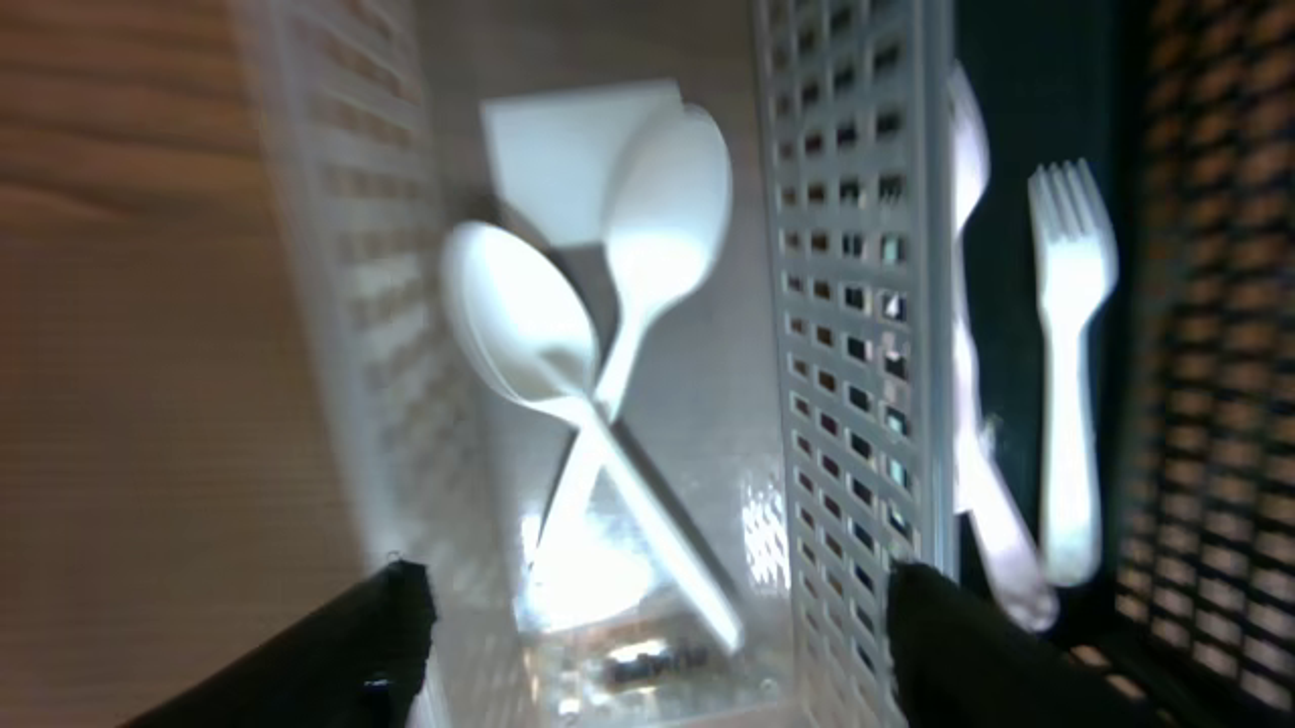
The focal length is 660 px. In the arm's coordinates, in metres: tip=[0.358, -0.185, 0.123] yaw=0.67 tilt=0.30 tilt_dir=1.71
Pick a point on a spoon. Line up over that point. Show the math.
Spoon: pixel (519, 316)
Spot straight below the gripper: (588, 389)
Gap right in the picture ≈ -0.022 m
Gap up in the picture ≈ 0.026 m
Picture right, in the arm's axes = (cos(yaw), sin(yaw)) = (cos(0.67), sin(0.67)) = (0.784, 0.621)
Picture up, in the arm's axes = (-sin(yaw), cos(yaw)) = (-0.621, 0.784)
Move = gap right · picture right + gap up · picture up = -0.022 · (0.784, 0.621) + 0.026 · (-0.621, 0.784) = (-0.033, 0.007) m
Goal = tip + move = (0.358, -0.185) + (-0.033, 0.007) = (0.325, -0.178) m
Length of the move = √((-0.033)² + 0.007²) = 0.034 m
Already lined up (within 0.02 m)? 0.034 ≥ 0.02, so no
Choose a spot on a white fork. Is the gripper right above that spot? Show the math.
White fork: pixel (1077, 259)
Spot straight below the gripper: (588, 389)
Gap right in the picture ≈ 0.171 m
Gap up in the picture ≈ 0.045 m
Picture right, in the arm's axes = (cos(yaw), sin(yaw)) = (cos(0.67), sin(0.67)) = (0.784, 0.621)
Picture up, in the arm's axes = (-sin(yaw), cos(yaw)) = (-0.621, 0.784)
Move = gap right · picture right + gap up · picture up = 0.171 · (0.784, 0.621) + 0.045 · (-0.621, 0.784) = (0.106, 0.141) m
Goal = tip + move = (0.358, -0.185) + (0.106, 0.141) = (0.464, -0.044) m
Length of the move = √(0.106² + 0.141²) = 0.176 m
Lined up (within 0.02 m)? 0.176 ≥ 0.02, so no
